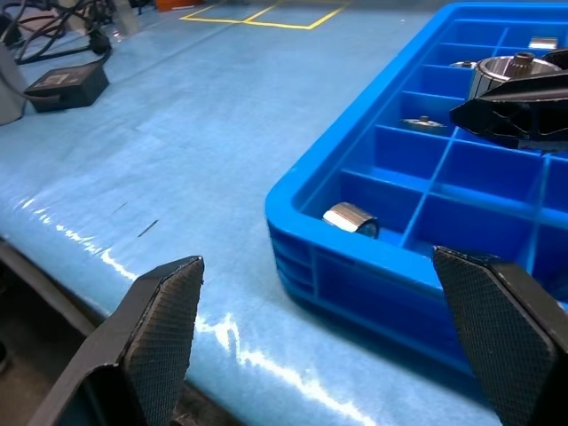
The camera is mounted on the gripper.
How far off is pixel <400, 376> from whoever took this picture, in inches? Maybe 6.1 inches.
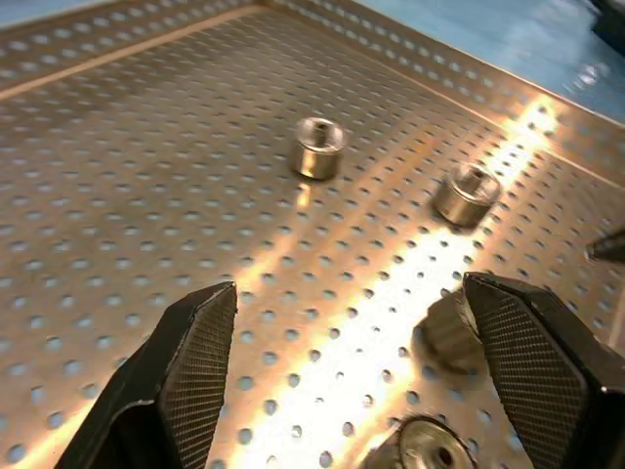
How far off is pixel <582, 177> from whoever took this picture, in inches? Maybe 12.1 inches.
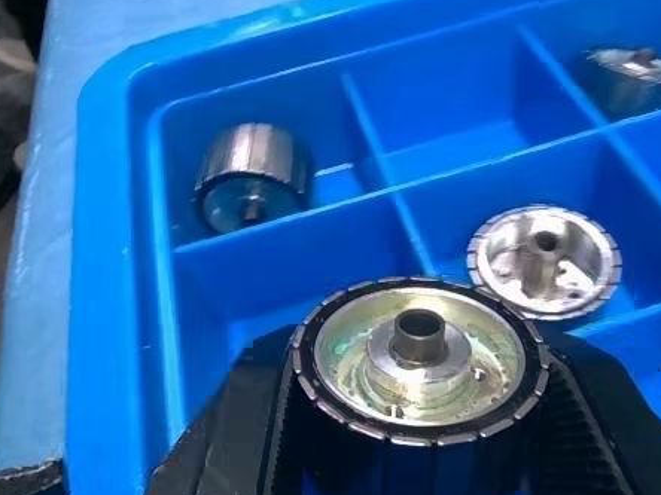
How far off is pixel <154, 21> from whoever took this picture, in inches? Maybe 11.8 inches.
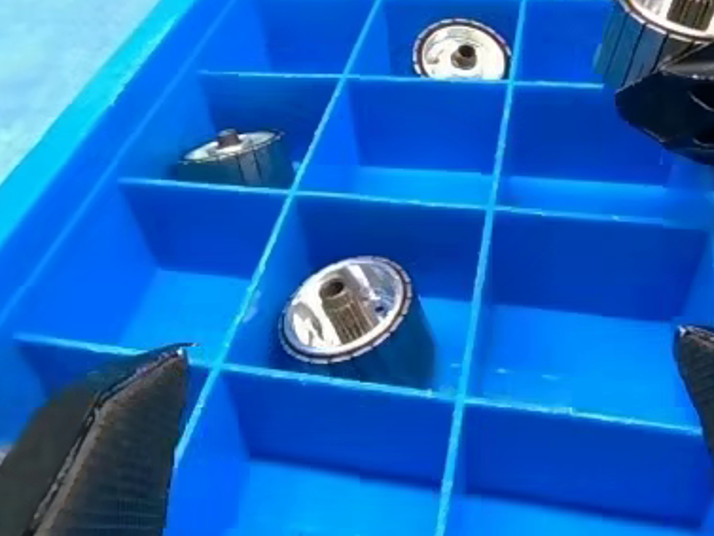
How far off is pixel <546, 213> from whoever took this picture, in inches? Maybe 7.1 inches.
